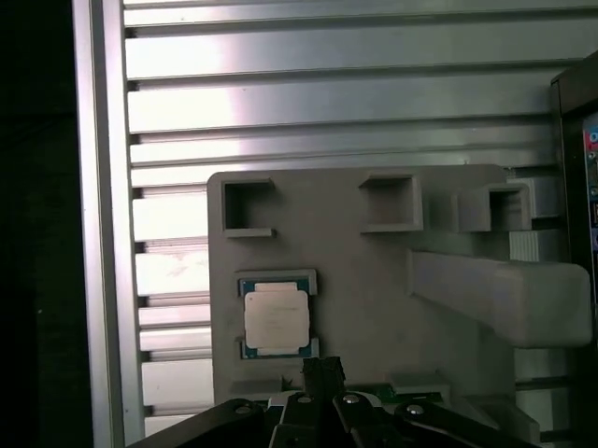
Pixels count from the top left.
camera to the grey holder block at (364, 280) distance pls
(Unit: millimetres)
265mm.
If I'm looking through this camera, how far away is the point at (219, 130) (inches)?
10.7in.
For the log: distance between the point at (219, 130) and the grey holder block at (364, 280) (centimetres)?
15.2cm.
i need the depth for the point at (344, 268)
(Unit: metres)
0.265m.
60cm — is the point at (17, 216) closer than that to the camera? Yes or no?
No.
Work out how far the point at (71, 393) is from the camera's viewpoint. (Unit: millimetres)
1072mm.
